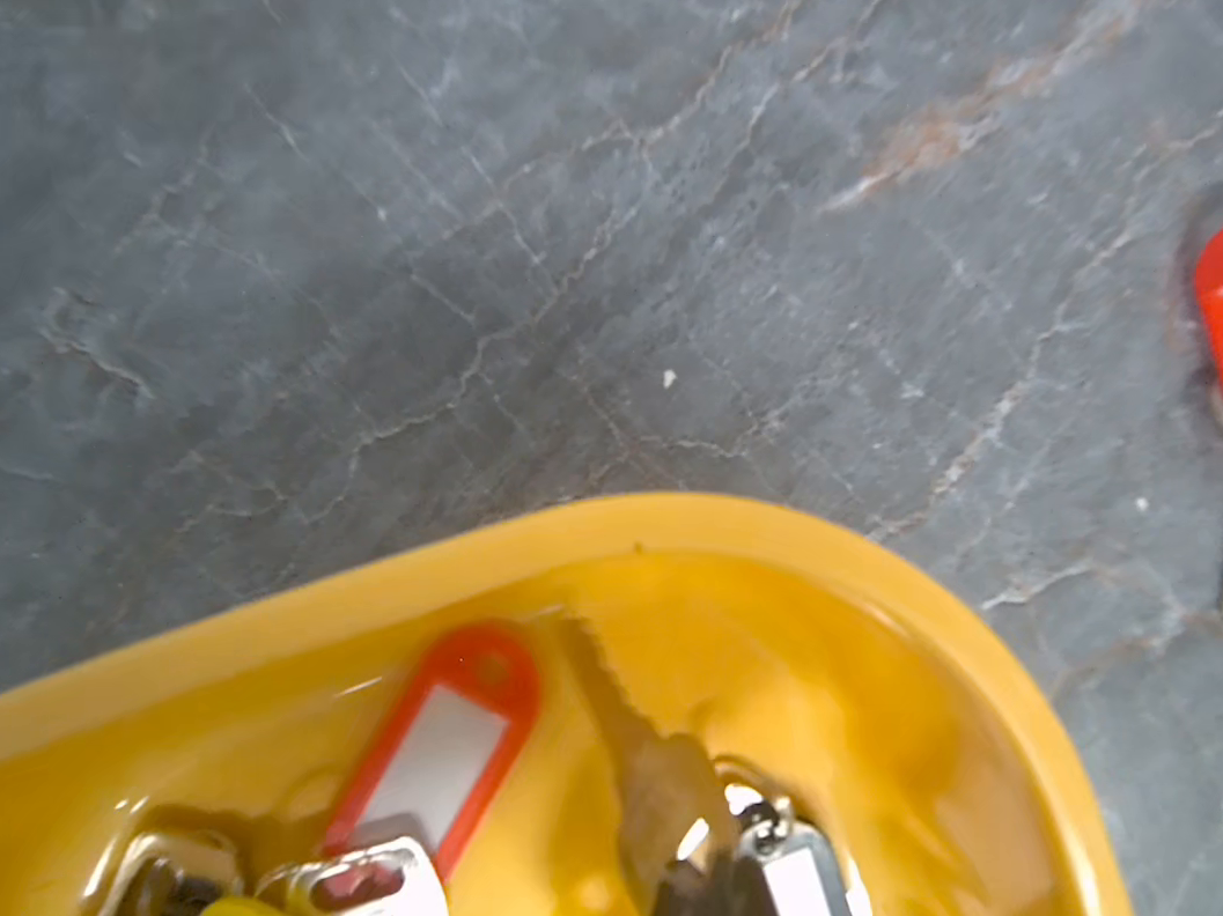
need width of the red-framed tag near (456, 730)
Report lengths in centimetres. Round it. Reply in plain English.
I'd say 2 centimeters.

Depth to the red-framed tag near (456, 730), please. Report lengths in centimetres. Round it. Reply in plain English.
Roughly 13 centimeters.

